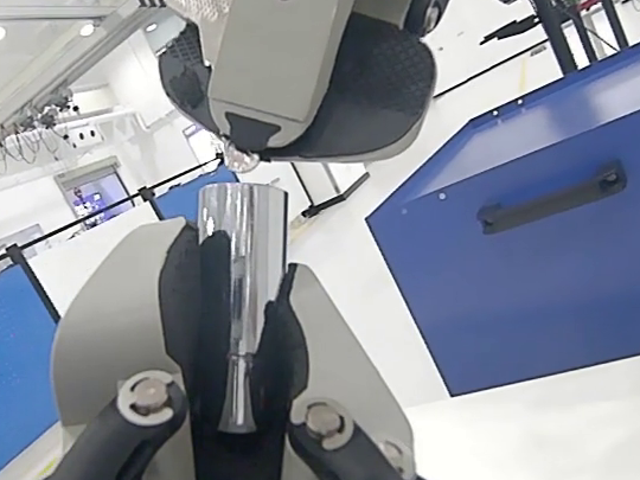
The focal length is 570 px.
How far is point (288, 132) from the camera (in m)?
0.10
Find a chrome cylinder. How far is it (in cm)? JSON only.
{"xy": [248, 212], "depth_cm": 11.9}
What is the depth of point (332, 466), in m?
0.08
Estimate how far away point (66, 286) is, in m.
3.98
